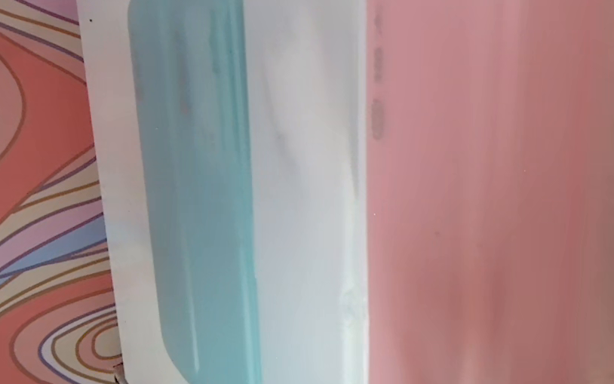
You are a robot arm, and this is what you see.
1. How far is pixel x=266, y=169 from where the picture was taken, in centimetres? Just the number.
20.0
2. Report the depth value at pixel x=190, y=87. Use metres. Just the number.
0.256
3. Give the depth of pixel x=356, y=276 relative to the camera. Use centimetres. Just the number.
15.4
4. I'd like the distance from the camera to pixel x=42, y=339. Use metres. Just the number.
0.643
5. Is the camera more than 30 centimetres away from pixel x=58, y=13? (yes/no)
Yes.
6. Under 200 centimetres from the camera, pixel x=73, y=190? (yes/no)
Yes.
